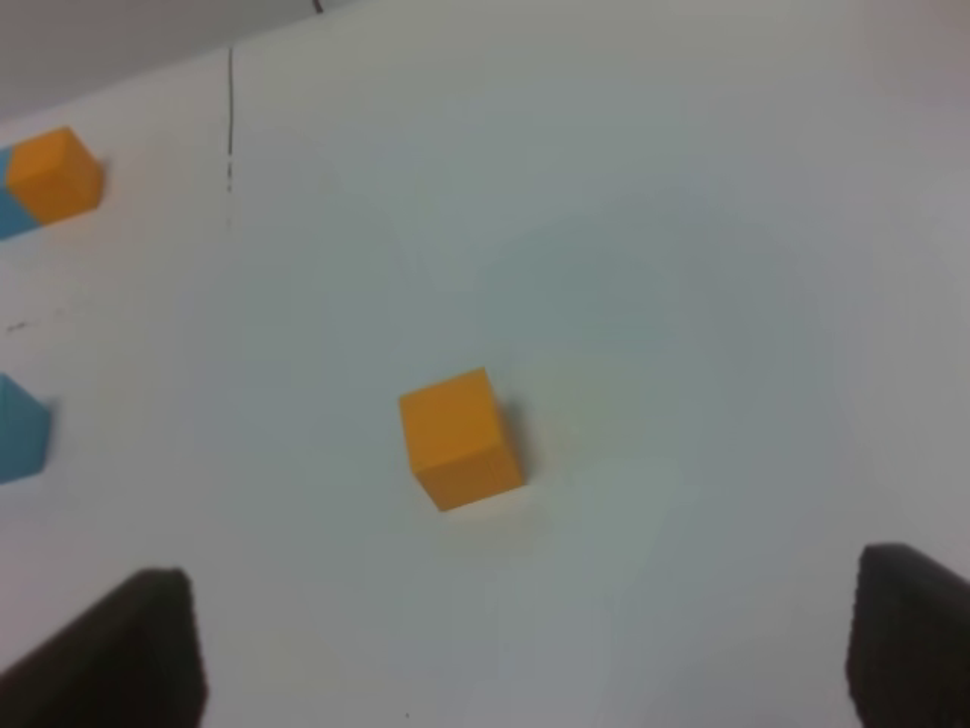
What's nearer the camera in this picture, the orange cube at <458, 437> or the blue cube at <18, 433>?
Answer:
orange cube
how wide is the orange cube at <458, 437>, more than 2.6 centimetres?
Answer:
yep
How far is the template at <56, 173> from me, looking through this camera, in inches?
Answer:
22.6
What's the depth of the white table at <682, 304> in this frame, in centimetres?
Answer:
45.3
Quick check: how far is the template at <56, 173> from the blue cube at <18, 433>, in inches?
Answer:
7.4
